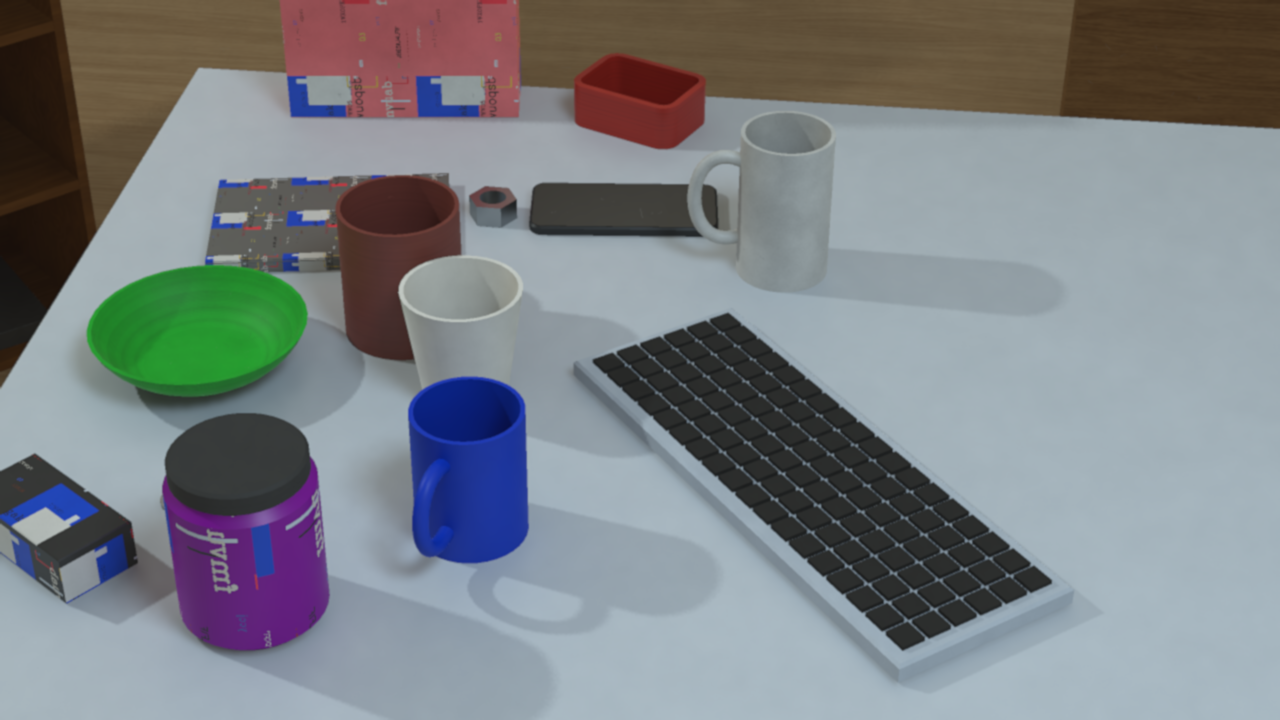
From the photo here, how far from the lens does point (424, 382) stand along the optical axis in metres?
1.415

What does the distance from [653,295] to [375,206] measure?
210 mm

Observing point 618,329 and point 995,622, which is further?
point 618,329

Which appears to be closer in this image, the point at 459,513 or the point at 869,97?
the point at 459,513

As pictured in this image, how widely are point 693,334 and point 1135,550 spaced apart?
34.1 centimetres

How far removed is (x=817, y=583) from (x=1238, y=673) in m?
0.244

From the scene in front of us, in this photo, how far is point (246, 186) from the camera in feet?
5.404

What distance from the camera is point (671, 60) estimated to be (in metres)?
3.335

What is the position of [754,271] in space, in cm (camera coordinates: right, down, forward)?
(8.3, -6.4, 154.6)

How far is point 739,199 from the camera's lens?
1535mm

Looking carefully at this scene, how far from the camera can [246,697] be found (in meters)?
1.195

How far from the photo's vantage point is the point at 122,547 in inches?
50.15

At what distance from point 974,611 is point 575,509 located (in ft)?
0.850

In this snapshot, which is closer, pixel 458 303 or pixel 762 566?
pixel 762 566

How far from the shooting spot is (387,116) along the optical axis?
1.763m

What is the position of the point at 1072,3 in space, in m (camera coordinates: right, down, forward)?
(0.712, -0.587, 3.520)

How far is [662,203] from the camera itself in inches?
64.37

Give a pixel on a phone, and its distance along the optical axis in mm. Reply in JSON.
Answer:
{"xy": [617, 209], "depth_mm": 1627}
